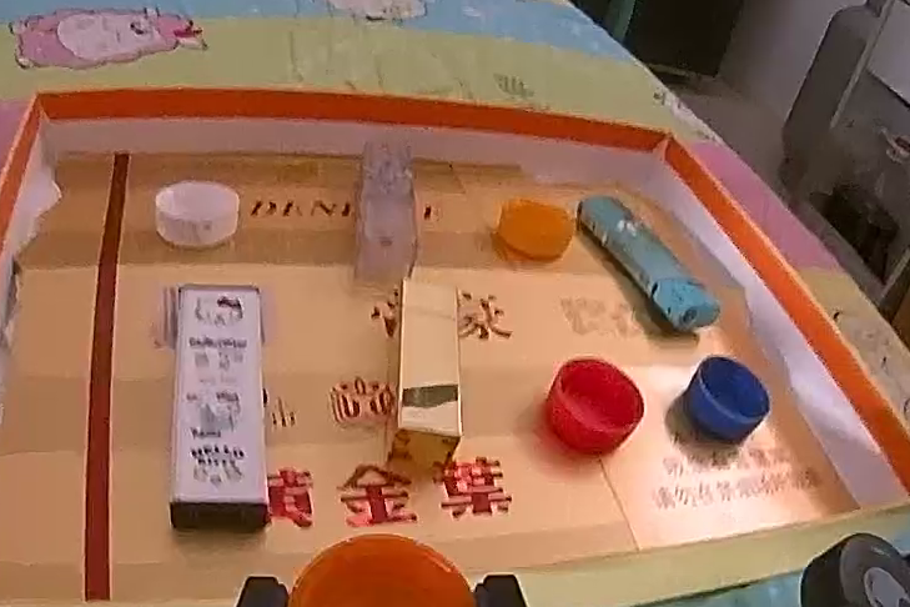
- If we moved the blue cap near (728, 397) instead of the camera, which way sideways would it need to go to be horizontally centred in the photo?
- Left.
- Compared to the small orange cap near (534, 229), is the blue cap near (728, 397) down or up on screen?
- Down.
- which way does the orange-rimmed tray near (345, 106) need to move to get to the teal lighter? left or right?
- Right.
